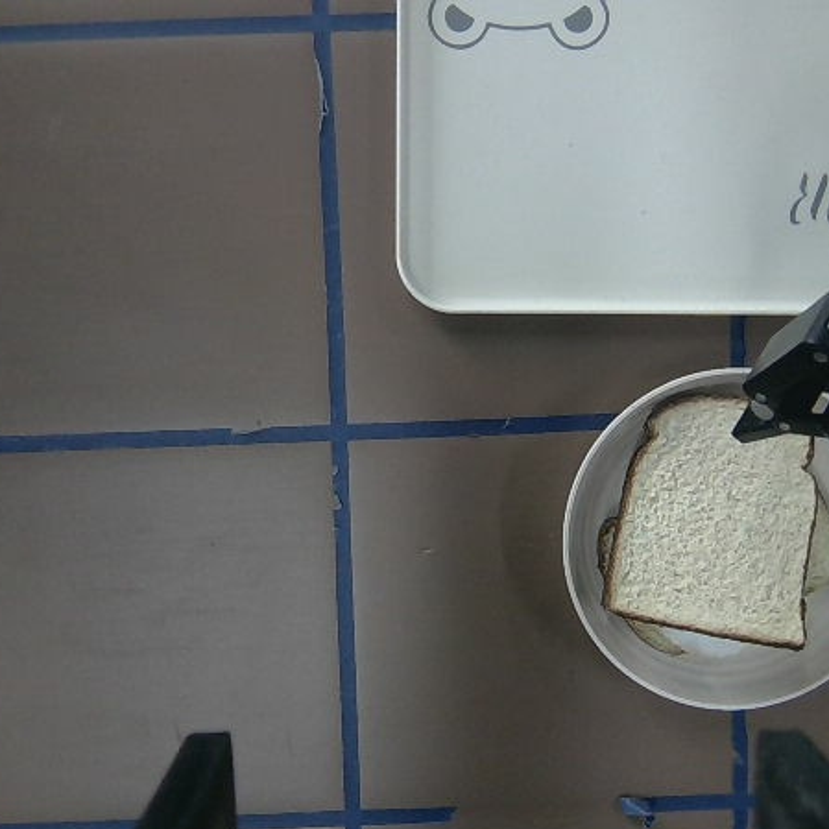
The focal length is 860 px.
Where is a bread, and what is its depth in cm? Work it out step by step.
Pixel: (713, 530)
Edges: (701, 631), (739, 400)
Span in pixels = √((739 − 701)² + (631 − 400)²) = 234 px
Physical span ≈ 13.2 cm
Distance = focal length × physical span / span in pixels = 860 × 13.2 / 234 = 48.5 cm
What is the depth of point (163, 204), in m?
0.50
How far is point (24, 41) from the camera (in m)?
0.49
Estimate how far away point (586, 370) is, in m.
0.51
